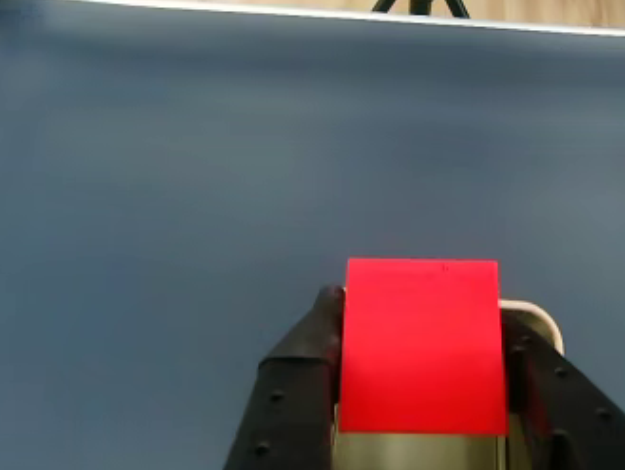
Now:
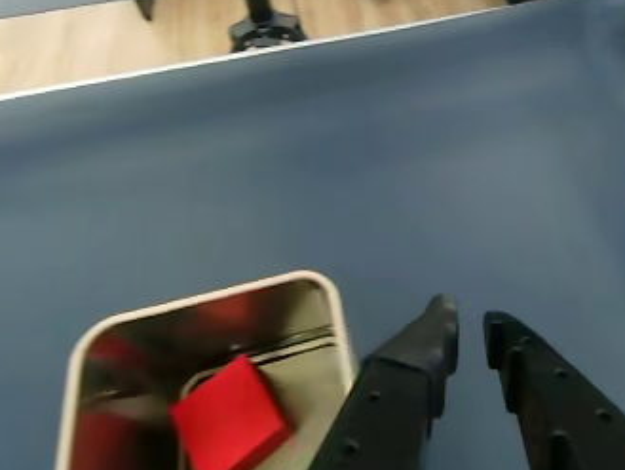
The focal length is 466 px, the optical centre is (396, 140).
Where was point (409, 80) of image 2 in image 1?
[602, 93]
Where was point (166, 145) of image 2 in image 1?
[354, 94]
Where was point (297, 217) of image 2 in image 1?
[463, 202]
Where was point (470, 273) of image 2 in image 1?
out of view
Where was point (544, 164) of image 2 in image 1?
out of view
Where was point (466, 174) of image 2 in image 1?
out of view
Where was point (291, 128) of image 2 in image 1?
[472, 110]
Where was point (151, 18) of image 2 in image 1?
out of view
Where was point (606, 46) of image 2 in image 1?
out of view
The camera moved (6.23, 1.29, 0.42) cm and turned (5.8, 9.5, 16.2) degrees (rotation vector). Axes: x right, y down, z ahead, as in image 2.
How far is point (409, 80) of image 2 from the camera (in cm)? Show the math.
Match in image 1: (602, 93)
Lens distortion: small
Corrected for the turn = (602, 93) rotated by (-5.8, -9.5, -16.2) degrees = (501, 99)
Parallax in x = 501 − 409 = 92 px
Pixels from centre = 501 − 396 = 105 px
Depth = (focal length × move right − pixels from centre × move ahead) / parallax = (466 × 6.23 − 105 × 0.42) / 92 = (2903.18 − 44.1) / 92 = 2859.08 / 92 = 31.1 cm
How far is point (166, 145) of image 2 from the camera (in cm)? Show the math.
Match in image 1: (354, 94)
Lens distortion: small
Corrected for the turn = (354, 94) rotated by (-5.8, -9.5, -16.2) degrees = (271, 165)
Parallax in x = 271 − 166 = 105 px
Pixels from centre = 271 − 396 = -125 px
Depth = (focal length × move right − pixels from centre × move ahead) / parallax = (466 × 6.23 − (-125) × 0.42) / 105 = (2903.18 − (-52.5)) / 105 = 2955.68 / 105 = 28.1 cm
